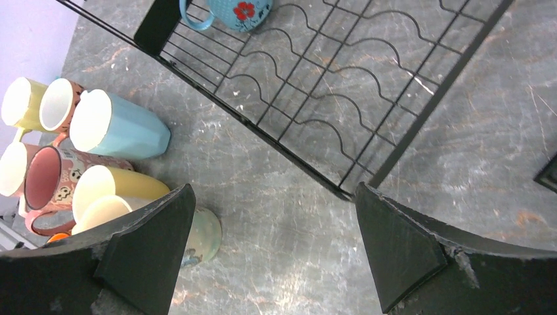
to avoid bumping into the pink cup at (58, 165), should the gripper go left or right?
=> Right
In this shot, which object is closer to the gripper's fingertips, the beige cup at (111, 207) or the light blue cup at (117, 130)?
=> The beige cup
